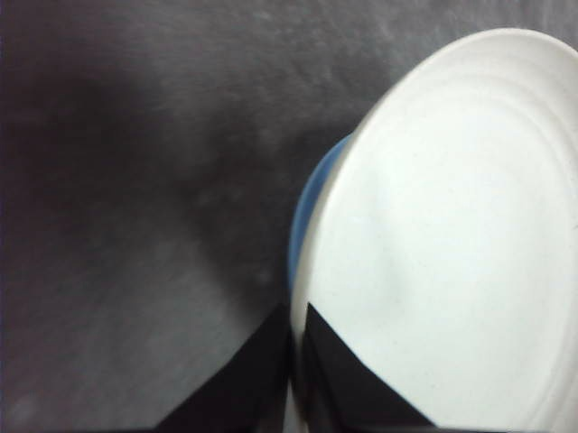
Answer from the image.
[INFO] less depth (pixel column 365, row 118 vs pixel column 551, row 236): pixel column 365, row 118
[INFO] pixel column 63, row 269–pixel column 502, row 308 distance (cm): 20.6
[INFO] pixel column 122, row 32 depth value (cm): 23.9
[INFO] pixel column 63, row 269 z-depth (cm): 20.2
